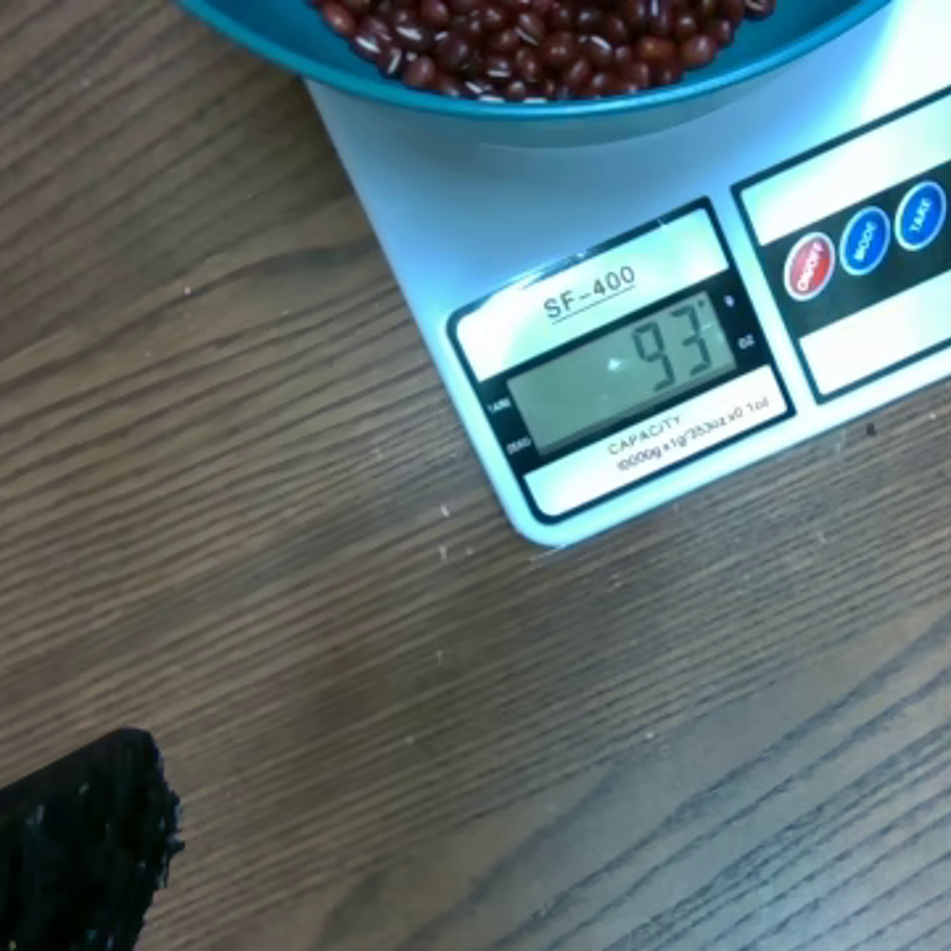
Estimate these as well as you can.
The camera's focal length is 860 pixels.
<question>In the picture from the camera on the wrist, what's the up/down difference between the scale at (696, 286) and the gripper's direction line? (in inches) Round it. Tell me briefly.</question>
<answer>Go 1 inch up.</answer>
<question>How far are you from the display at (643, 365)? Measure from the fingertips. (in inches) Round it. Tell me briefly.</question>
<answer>5 inches in a straight line.</answer>
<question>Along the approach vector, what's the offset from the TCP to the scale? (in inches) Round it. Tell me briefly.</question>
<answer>Approx. 5 inches.</answer>
